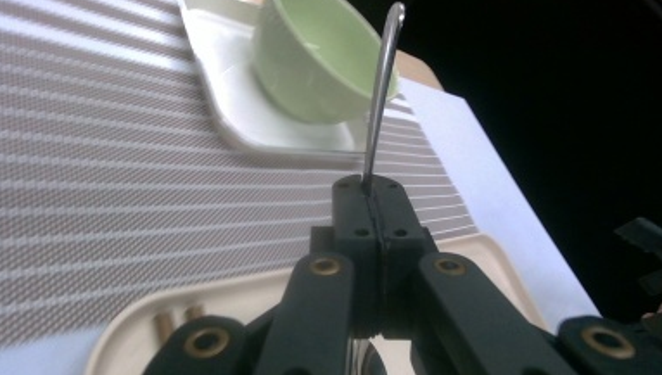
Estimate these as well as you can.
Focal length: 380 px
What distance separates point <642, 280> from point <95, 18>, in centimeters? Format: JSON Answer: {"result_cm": 49.6}
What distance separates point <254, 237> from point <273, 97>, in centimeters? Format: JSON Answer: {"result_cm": 11.0}
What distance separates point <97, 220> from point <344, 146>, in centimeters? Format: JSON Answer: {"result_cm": 20.0}
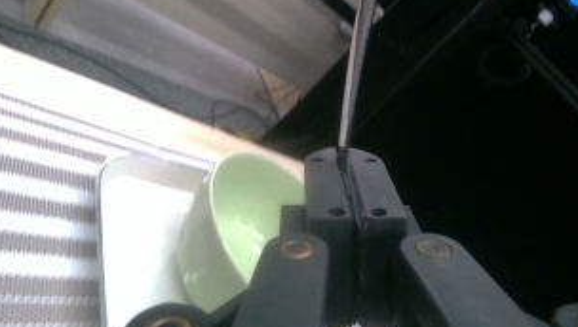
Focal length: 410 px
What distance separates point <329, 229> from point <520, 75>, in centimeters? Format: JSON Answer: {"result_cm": 145.0}
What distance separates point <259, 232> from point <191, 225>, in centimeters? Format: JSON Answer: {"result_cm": 8.6}
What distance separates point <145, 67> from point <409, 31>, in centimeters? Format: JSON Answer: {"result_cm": 100.5}
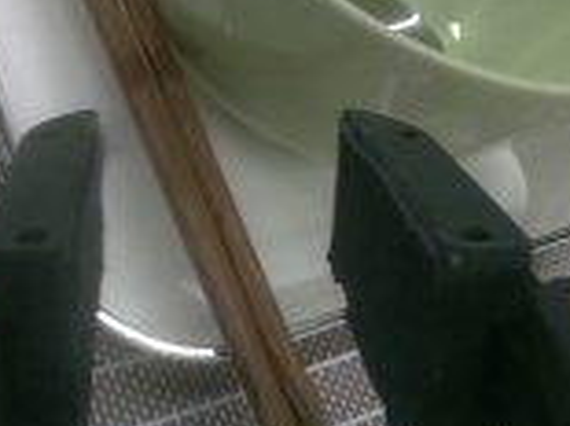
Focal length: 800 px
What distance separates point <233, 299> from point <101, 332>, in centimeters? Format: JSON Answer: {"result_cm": 2.9}
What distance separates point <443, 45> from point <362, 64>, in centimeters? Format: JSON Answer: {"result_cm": 9.5}
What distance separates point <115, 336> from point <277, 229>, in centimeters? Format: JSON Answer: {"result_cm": 4.7}
